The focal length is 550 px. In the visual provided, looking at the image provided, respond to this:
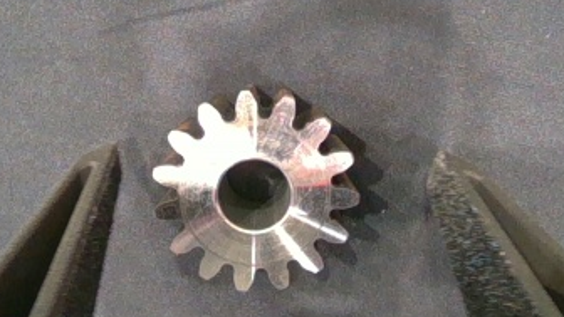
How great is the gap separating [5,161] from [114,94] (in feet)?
0.111

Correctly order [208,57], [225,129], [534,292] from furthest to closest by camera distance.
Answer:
[208,57], [225,129], [534,292]

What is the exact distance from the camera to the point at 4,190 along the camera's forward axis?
13.4cm

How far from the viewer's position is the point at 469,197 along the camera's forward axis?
0.109m

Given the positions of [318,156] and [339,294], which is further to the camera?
[339,294]

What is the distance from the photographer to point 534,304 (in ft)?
0.276

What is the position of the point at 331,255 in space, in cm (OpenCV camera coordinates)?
(1.2, 2.5, 14.0)

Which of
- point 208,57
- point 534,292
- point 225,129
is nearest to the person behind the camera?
point 534,292

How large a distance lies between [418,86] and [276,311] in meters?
0.067

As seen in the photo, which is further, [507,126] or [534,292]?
[507,126]

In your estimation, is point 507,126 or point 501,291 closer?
point 501,291

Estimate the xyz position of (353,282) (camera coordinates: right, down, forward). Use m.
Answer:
(0.018, 0.032, 0.142)

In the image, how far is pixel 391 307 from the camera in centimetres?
14.4

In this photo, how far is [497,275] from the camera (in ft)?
0.311

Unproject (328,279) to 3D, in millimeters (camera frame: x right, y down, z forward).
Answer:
(12, 31, 142)

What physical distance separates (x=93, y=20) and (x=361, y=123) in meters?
0.068

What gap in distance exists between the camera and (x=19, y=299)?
8.3 centimetres

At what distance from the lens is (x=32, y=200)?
135 millimetres

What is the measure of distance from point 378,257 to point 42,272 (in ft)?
0.273

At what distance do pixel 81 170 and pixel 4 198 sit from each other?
0.040 m

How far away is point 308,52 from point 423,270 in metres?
0.063

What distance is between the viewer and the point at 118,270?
0.139m

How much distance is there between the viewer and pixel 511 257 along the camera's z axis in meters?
0.093
